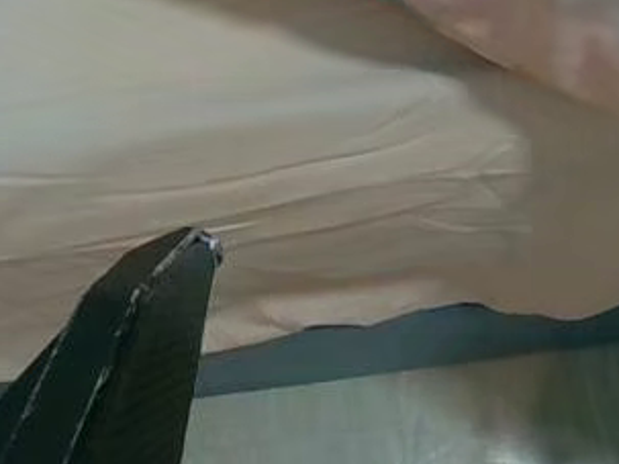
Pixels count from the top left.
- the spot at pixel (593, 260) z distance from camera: 43 cm
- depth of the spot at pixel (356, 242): 40 cm
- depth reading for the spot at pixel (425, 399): 71 cm
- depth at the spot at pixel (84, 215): 36 cm
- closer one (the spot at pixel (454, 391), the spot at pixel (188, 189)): The spot at pixel (188, 189)
